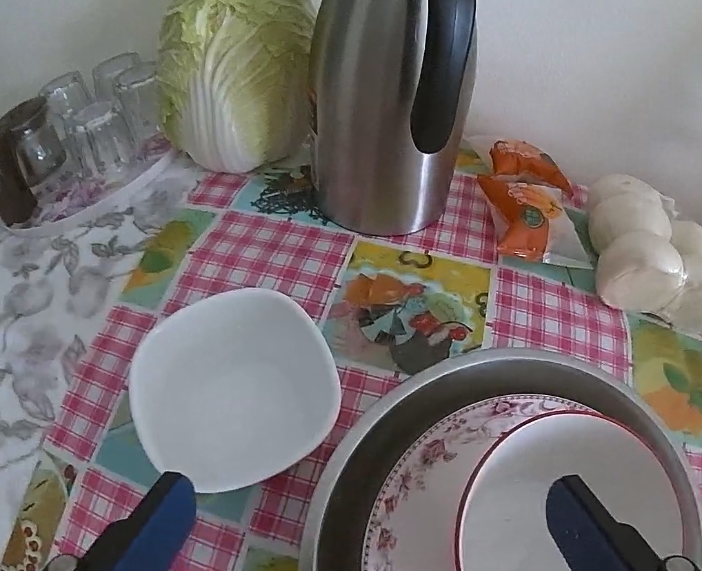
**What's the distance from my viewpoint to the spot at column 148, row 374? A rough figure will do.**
21 cm.

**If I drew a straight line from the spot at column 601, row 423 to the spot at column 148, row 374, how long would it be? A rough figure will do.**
23 cm.

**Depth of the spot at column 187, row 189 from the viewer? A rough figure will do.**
40 cm.

